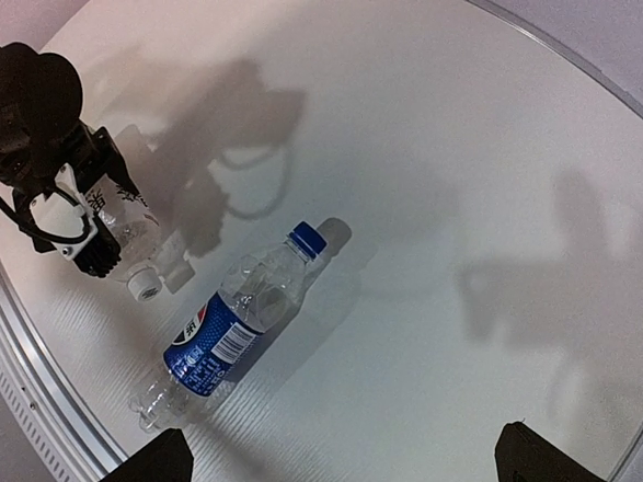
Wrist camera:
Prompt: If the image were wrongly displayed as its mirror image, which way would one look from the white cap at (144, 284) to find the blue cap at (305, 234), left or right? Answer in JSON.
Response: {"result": "left"}

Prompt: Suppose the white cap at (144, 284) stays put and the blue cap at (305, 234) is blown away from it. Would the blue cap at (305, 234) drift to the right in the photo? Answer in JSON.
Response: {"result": "yes"}

